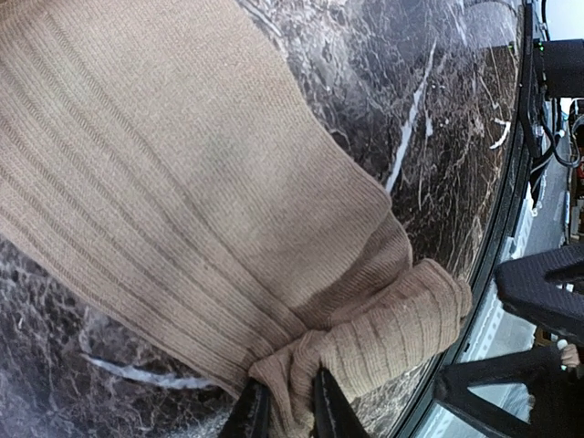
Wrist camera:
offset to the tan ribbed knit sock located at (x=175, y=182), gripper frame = Left by 0.028 meters, up by 0.066 meters, forward by 0.006 meters.
